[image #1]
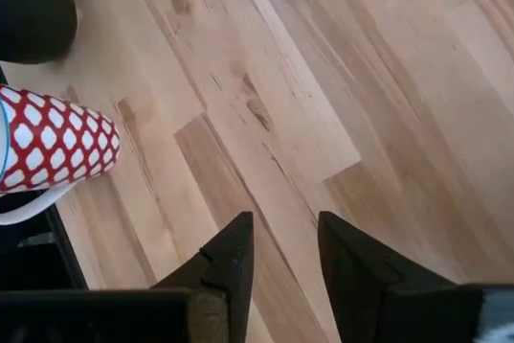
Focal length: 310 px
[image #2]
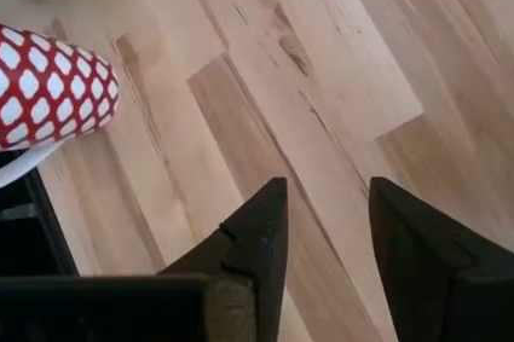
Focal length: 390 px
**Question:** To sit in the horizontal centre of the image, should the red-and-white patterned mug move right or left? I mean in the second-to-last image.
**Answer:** Right

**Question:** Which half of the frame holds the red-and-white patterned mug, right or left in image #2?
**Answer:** Left

